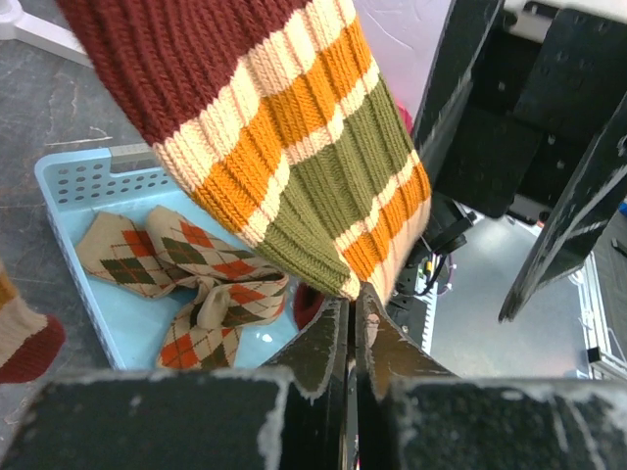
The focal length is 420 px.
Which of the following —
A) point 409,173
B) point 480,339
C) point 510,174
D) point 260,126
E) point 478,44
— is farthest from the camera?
point 480,339

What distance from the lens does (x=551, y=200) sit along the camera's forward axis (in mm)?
198

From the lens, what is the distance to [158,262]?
1.574ft

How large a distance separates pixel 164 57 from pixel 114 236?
435 millimetres

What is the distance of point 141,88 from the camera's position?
79 mm

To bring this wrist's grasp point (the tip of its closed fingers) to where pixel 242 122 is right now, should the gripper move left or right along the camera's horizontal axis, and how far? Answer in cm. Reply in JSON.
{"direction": "left", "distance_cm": 3.0}

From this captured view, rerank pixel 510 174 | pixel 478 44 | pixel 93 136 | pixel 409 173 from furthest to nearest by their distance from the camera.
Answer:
pixel 93 136, pixel 510 174, pixel 478 44, pixel 409 173

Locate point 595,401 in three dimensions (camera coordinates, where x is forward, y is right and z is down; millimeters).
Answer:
(30, 21, 13)

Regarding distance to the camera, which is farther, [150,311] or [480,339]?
[480,339]

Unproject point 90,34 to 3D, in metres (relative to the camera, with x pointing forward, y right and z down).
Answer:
(0.075, -0.037, -0.034)

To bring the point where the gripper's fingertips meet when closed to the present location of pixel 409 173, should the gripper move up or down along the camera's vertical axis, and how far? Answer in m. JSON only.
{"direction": "up", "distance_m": 0.041}

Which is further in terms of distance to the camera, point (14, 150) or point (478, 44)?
point (14, 150)

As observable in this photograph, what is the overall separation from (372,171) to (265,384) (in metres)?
0.11

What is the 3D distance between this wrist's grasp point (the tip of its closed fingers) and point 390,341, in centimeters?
5.9

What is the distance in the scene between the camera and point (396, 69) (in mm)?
770

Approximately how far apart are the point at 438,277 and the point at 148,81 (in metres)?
0.65

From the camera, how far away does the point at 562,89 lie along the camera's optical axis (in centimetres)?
17.2

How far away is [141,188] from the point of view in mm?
500

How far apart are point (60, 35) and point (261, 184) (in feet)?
1.94

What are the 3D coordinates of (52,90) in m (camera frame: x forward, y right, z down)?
(0.533, -0.307, -0.171)

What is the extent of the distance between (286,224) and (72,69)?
0.57m

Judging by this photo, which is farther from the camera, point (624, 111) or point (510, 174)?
point (510, 174)

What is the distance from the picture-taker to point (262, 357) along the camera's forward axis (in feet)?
1.60

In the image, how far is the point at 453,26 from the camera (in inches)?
6.89

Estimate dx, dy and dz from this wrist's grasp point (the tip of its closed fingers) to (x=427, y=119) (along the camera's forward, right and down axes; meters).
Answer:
(0.024, 0.033, -0.067)

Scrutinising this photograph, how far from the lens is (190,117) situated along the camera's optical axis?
8.6 centimetres

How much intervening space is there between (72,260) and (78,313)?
87 mm
